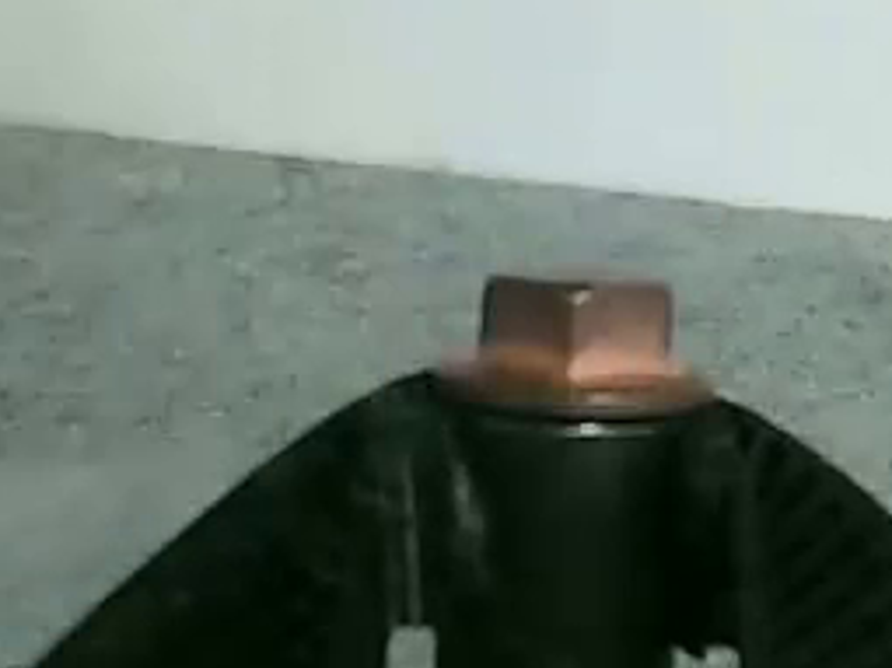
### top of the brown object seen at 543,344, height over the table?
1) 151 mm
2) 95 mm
1

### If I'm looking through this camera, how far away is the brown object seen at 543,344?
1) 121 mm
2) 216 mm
1

